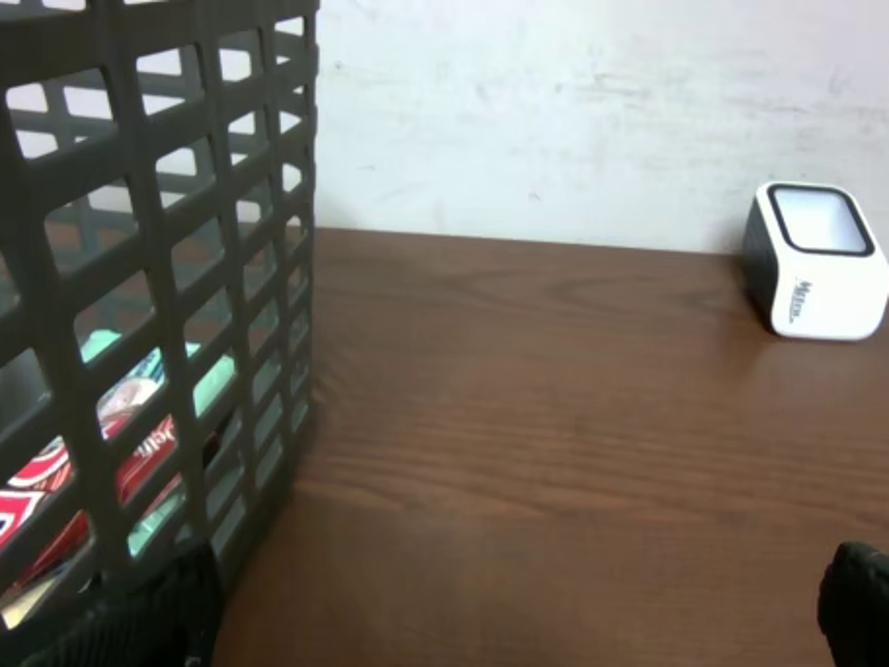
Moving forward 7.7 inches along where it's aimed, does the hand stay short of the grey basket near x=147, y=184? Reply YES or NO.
NO

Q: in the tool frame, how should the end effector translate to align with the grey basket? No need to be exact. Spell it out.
left three inches / up two inches

